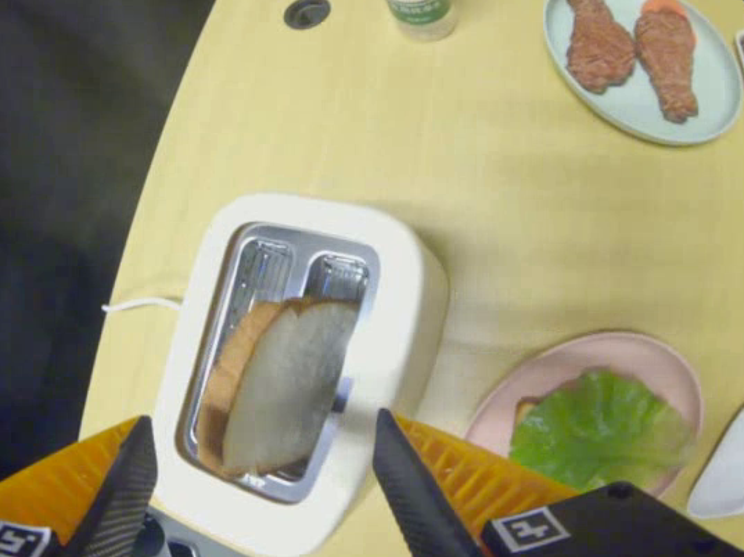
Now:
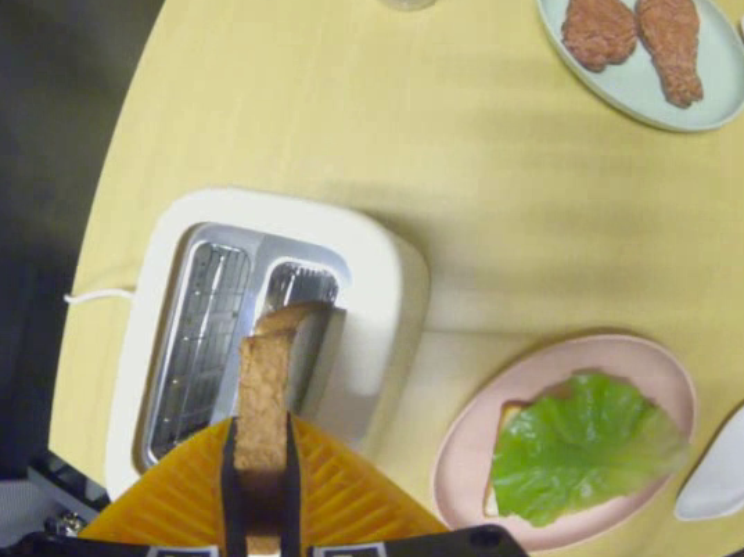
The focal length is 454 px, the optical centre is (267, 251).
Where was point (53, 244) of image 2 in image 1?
[89, 262]
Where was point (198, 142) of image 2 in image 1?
[236, 162]
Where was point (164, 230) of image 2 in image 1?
[216, 229]
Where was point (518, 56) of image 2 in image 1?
[527, 80]
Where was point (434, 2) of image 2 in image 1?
[450, 33]
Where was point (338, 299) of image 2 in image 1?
[367, 297]
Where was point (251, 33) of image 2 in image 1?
[283, 63]
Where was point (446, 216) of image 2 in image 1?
[464, 229]
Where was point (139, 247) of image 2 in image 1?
[184, 252]
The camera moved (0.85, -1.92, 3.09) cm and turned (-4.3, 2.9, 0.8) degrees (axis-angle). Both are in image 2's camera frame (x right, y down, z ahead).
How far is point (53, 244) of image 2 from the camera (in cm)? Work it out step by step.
Same point in image 1: (89, 262)
Lens distortion: too large to triangulate
Depth by eye ≈ 68.8 cm
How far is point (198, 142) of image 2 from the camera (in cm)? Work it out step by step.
Same point in image 1: (236, 162)
Lens distortion: too large to triangulate
Depth by eye ≈ 42.2 cm
